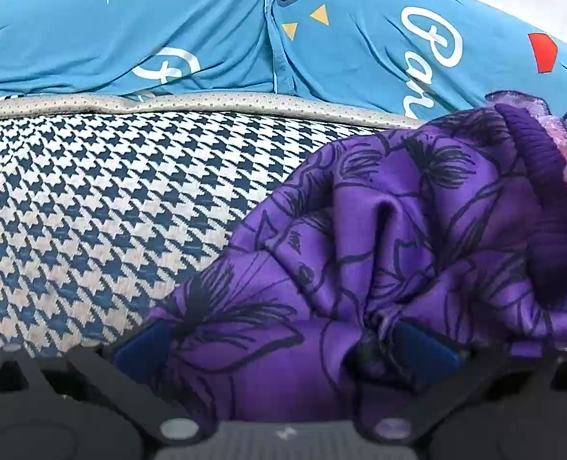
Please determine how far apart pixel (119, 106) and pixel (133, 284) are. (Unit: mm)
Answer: 221 mm
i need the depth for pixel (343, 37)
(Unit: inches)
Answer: Close to 13.0 in.
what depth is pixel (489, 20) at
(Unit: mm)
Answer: It's roughly 323 mm from the lens.
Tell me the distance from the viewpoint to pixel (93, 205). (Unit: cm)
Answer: Around 23.6 cm.
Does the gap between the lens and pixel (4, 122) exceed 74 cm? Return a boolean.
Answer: False
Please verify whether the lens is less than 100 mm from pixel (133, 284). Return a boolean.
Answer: False
